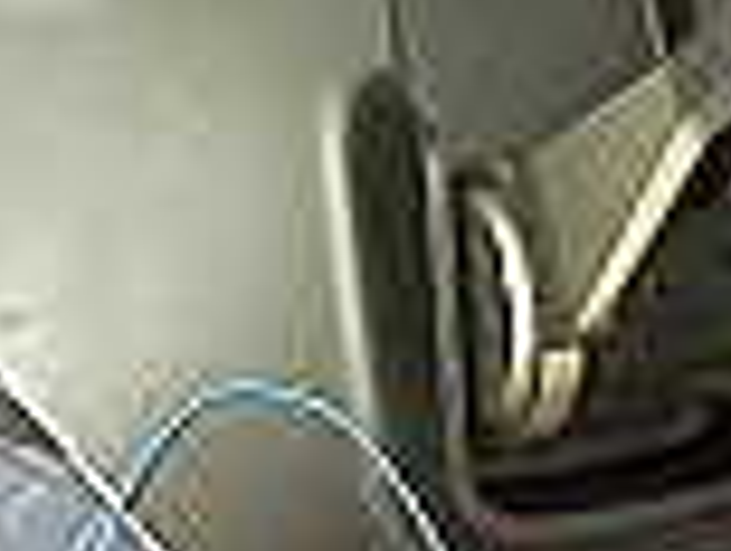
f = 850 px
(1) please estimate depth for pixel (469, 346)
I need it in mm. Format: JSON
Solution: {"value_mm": 369}
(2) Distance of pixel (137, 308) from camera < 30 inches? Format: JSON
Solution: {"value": true}
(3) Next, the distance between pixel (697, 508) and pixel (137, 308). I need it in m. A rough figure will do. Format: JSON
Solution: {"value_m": 0.28}
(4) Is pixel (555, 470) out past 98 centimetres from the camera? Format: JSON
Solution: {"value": false}
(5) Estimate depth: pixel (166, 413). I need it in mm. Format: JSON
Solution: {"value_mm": 366}
